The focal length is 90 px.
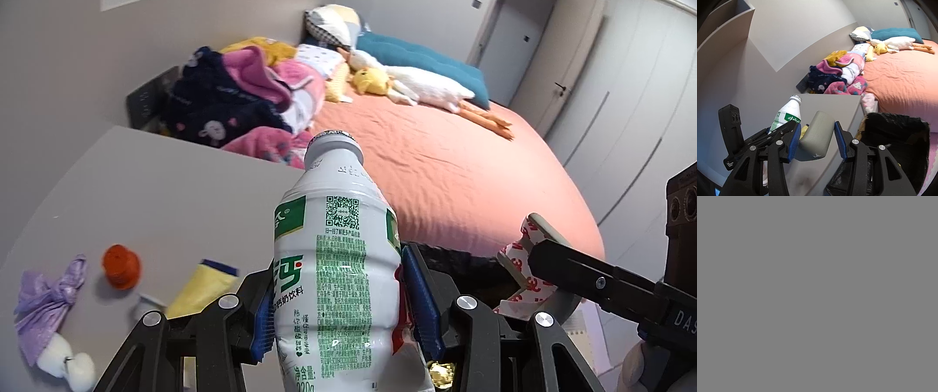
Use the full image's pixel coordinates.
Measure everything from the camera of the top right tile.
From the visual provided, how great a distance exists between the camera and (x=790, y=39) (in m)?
0.608

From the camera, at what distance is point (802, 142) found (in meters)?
0.092

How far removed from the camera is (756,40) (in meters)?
0.427

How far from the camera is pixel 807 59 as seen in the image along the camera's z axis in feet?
2.442

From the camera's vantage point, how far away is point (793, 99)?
0.217 m

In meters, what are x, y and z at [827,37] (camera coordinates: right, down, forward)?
(0.107, -0.747, 0.887)

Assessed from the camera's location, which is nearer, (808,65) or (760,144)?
(760,144)

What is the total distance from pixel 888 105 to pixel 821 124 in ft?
2.360

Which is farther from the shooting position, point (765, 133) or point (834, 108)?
point (834, 108)

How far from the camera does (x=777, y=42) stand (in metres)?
0.539

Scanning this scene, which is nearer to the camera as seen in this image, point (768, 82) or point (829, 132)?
point (829, 132)

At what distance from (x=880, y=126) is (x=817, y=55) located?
0.785 metres

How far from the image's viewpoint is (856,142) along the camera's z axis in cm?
7.3

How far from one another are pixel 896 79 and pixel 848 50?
92.0 centimetres

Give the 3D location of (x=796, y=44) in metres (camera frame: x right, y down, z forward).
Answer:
(-0.177, -0.477, 0.649)

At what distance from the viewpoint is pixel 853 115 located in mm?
297

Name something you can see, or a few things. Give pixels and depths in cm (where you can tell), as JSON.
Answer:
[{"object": "grey tape roll", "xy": [817, 135], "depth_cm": 9.3}, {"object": "grey tabletop", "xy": [829, 105], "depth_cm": 39.6}, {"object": "bed", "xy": [905, 78]}, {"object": "black-lined trash bin", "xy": [892, 135], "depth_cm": 31.5}]

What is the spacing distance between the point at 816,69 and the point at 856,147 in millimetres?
616
